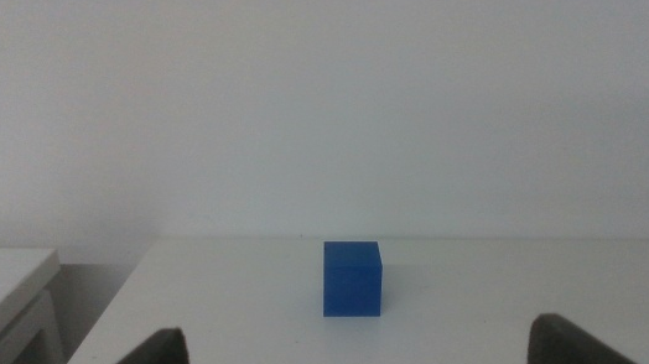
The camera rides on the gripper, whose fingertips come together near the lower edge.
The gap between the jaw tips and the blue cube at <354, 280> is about 14.2 in.
